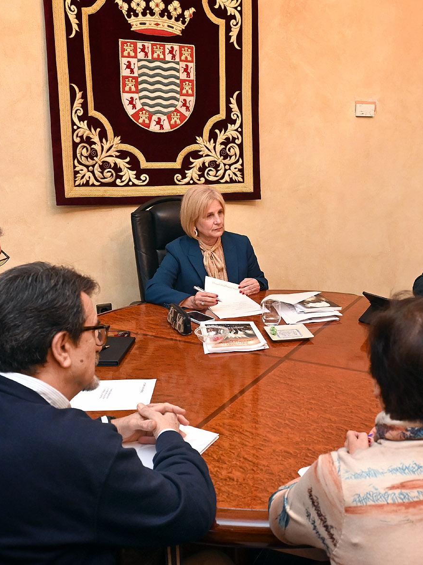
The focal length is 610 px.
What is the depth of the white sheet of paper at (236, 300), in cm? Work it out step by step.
Edge pixels: (205, 291), (260, 305)
Physical span ≈ 23.9 cm
Apparent span = sqrt((260 - 205)^2 + (305 - 291)^2) = 57 px
Depth = focal length * physical span / apparent span = 610 * 23.9 / 57 = 255.8 cm
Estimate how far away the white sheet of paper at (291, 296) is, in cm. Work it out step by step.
Edge pixels: (264, 298), (317, 294)
Physical span ≈ 23.0 cm
Apparent span = sqrt((317 - 264)^2 + (298 - 294)^2) = 53 px
Depth = focal length * physical span / apparent span = 610 * 23.0 / 53 = 264.7 cm
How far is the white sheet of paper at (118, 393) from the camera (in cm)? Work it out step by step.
Edge pixels: (73, 397), (152, 395)
Physical span ≈ 22.4 cm
Apparent span = sqrt((152 - 73)^2 + (397 - 395)^2) = 79 px
Depth = focal length * physical span / apparent span = 610 * 22.4 / 79 = 173.0 cm
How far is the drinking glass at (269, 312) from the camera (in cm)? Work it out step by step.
Edge pixels: (271, 299), (271, 325)
Physical span ≈ 10.9 cm
Apparent span = 325 - 299 = 26 px
Depth = focal length * physical span / apparent span = 610 * 10.9 / 26 = 255.7 cm
